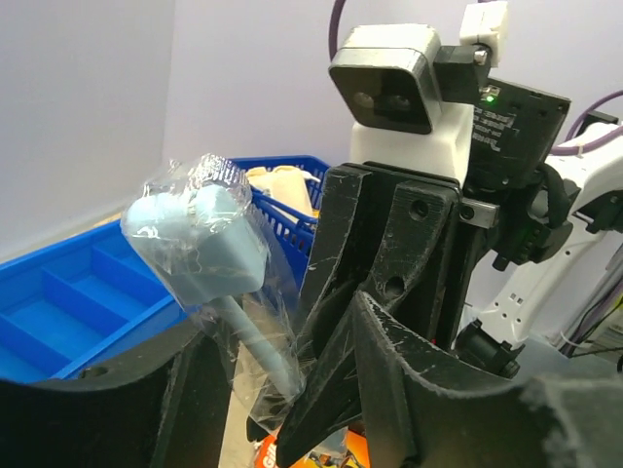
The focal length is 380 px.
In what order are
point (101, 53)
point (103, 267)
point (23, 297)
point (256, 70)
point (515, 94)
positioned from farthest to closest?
point (256, 70) → point (101, 53) → point (103, 267) → point (23, 297) → point (515, 94)

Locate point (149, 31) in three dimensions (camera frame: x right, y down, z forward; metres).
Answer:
(-0.338, -0.412, 0.755)

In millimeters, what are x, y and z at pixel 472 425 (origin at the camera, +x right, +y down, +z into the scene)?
(19, 23, 47)

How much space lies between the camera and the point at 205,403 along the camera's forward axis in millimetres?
98

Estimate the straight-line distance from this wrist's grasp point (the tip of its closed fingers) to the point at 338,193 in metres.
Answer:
0.055

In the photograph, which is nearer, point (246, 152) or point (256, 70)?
point (256, 70)

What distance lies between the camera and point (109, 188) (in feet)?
2.665

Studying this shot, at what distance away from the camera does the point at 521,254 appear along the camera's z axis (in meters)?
0.266

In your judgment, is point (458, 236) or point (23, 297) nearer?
point (458, 236)

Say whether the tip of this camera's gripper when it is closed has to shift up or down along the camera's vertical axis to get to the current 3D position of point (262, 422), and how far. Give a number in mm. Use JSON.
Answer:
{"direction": "down", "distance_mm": 46}

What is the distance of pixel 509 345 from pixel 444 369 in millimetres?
536

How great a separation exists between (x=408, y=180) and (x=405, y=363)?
10.3cm

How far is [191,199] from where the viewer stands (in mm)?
94

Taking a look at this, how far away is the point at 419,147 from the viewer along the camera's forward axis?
171mm

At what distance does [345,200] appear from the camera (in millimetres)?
173

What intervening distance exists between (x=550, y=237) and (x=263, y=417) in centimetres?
22.5

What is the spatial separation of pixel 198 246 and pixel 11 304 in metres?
0.574

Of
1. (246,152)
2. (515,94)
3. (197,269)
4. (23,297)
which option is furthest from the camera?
(246,152)

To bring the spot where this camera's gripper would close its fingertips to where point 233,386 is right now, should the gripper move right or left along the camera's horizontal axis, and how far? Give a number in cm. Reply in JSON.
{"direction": "left", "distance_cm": 2.0}

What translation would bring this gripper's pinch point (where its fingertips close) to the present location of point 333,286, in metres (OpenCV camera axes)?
(0.015, -0.002, 0.022)

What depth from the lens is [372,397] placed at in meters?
0.102

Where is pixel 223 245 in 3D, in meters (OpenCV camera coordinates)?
(-0.023, 0.002, 0.094)

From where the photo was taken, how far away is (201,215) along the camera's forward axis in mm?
92

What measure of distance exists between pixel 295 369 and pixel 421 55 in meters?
0.127

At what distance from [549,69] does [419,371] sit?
77.1 cm

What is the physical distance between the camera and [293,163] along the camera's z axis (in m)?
0.807

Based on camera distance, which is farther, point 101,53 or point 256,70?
point 256,70
